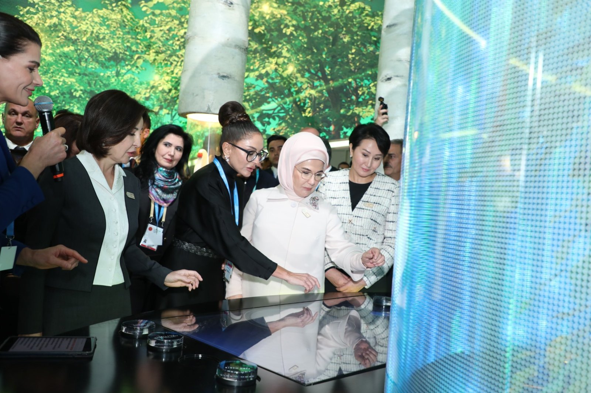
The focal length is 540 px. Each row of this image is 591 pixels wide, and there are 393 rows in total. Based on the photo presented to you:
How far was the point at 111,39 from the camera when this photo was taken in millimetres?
12977

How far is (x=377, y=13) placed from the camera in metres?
13.7

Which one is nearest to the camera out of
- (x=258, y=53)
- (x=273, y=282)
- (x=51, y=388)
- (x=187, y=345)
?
(x=51, y=388)

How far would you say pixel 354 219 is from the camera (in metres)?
3.31

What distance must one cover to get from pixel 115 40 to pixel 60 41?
4.07 ft

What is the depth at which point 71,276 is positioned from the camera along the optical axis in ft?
6.75

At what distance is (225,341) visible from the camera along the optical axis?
4.80ft

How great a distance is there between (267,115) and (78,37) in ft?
15.8

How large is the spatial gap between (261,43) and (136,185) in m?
11.9

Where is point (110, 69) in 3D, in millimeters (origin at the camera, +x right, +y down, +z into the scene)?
(-4478, -3071, 13039)

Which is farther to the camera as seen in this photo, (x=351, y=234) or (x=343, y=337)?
(x=351, y=234)

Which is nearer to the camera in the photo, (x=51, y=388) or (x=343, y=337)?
(x=51, y=388)

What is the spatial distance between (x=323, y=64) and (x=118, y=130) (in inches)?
475

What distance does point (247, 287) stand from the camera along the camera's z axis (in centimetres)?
267

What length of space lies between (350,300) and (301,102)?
11548 mm

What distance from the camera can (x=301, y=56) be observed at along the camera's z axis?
13656mm

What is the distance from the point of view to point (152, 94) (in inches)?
527

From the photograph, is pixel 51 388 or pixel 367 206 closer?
pixel 51 388

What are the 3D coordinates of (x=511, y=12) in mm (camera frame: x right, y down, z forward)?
(258, -220, 642)

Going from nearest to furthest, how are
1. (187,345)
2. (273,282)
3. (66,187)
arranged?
(187,345)
(66,187)
(273,282)

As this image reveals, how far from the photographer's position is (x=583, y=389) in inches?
21.9

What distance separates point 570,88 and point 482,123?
0.13m

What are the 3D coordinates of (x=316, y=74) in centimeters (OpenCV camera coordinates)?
(53, -310, 1365)
